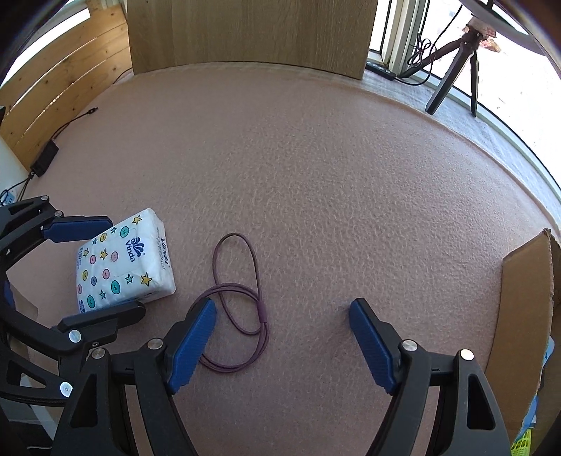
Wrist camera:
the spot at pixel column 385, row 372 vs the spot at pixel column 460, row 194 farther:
The spot at pixel column 460, row 194
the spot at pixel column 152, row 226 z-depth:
11.5 centimetres
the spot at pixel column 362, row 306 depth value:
10.0 centimetres
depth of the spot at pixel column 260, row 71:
25.3 centimetres
